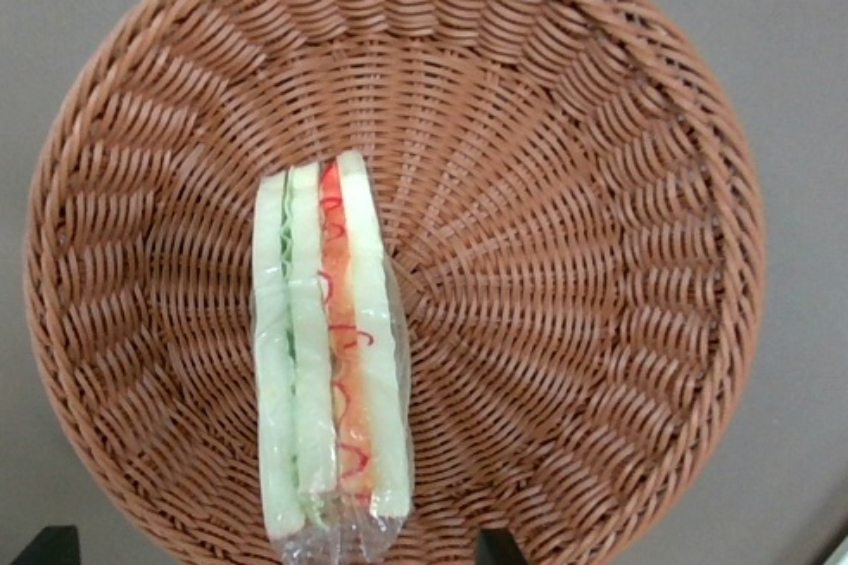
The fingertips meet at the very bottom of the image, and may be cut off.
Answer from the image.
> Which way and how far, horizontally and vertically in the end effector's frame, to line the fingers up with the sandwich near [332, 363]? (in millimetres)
Move the gripper 12 mm right and 27 mm up.
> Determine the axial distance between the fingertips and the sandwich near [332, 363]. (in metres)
About 0.074 m.
